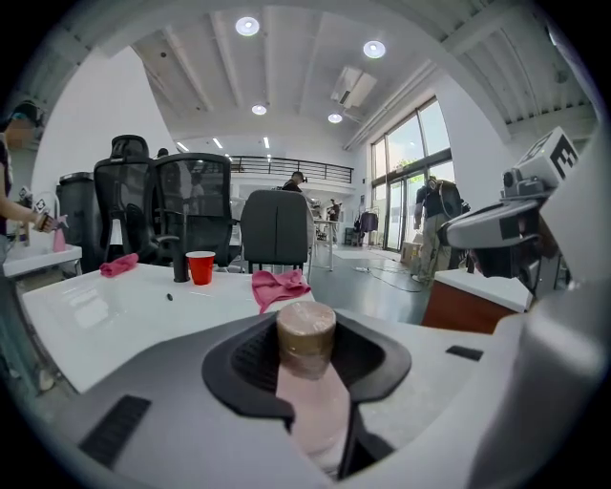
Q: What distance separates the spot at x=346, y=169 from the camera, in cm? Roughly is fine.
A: I'd say 634 cm.
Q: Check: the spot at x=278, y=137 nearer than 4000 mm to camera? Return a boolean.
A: False
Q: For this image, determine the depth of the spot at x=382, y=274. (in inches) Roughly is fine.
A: Close to 85 in.
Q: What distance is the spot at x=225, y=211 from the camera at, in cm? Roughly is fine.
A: Around 76 cm.
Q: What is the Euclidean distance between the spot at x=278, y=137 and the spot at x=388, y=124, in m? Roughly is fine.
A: Roughly 4.40 m.
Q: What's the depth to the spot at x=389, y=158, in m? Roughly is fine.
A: About 4.48 m.
